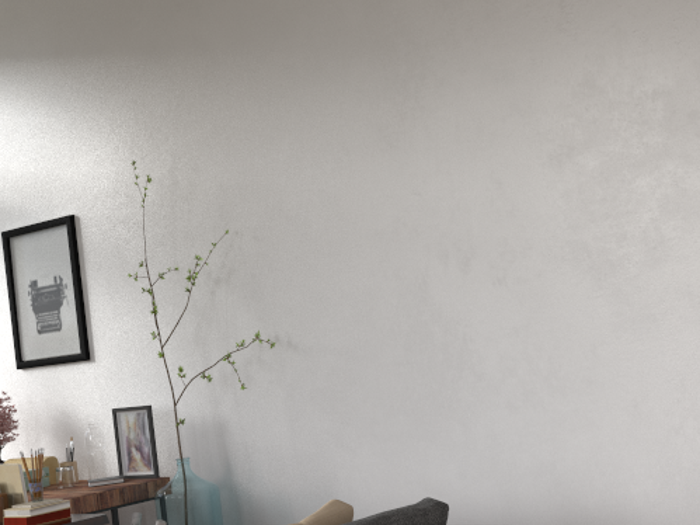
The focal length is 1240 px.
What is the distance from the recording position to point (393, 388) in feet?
18.3

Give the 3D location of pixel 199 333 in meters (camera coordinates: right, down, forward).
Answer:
(-0.76, 0.36, 6.30)

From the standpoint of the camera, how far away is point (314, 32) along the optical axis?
579cm

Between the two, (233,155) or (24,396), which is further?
(24,396)

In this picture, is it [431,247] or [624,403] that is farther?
[431,247]

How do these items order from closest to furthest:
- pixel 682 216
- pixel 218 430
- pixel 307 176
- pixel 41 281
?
pixel 682 216, pixel 307 176, pixel 218 430, pixel 41 281

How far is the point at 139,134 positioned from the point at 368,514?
2347mm

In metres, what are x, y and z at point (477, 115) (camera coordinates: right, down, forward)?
(0.54, -0.62, 5.27)

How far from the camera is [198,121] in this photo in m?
6.27

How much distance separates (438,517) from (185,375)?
2639mm

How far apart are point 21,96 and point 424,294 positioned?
299cm

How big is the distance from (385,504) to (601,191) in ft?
5.71

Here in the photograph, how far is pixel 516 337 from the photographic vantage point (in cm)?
518

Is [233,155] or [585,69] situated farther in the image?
[233,155]

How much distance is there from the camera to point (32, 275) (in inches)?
280

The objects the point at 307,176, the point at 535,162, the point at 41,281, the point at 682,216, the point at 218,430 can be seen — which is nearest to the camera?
the point at 682,216

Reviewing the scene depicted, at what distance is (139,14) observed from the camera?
6510 mm

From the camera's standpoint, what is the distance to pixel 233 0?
20.0 feet

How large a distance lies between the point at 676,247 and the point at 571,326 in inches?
21.3

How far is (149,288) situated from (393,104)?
149 centimetres

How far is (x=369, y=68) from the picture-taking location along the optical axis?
5.60 m

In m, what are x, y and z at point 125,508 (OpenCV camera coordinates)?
(-1.22, 1.34, 6.69)

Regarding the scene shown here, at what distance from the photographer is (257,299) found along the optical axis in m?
6.06
